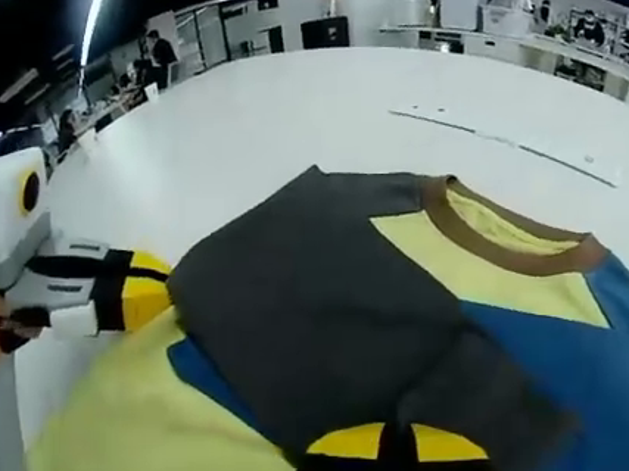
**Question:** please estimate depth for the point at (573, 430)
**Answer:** That's 7.8 cm.

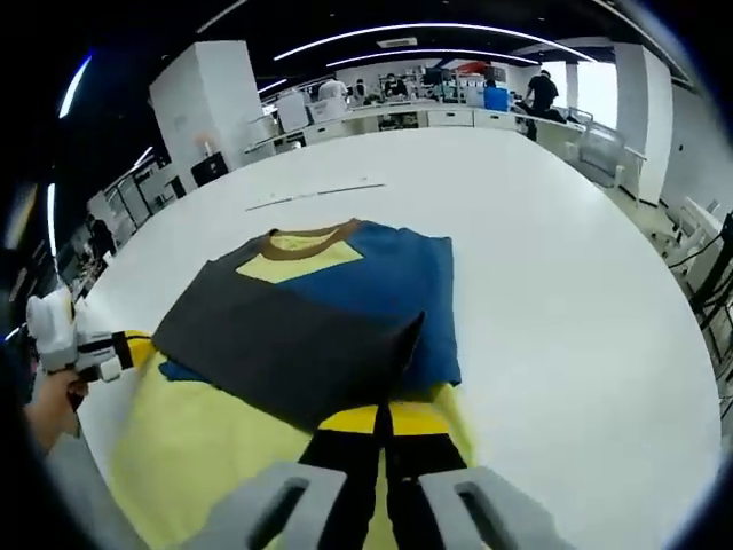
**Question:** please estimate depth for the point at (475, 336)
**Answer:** That's 16.3 cm.

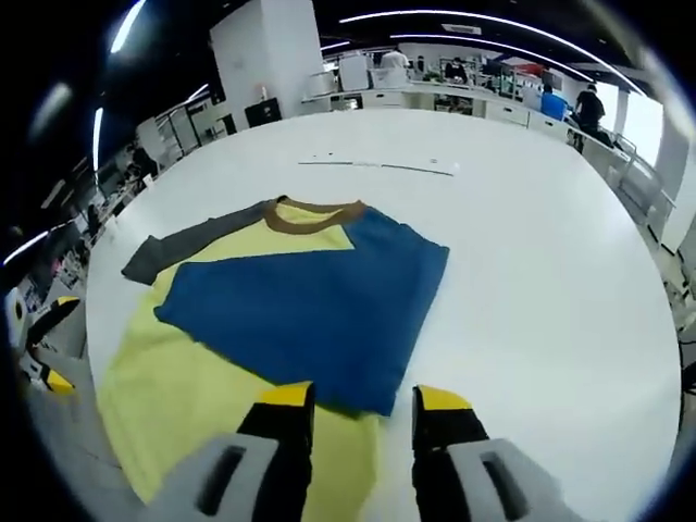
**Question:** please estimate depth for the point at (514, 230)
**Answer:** That's 21.4 cm.

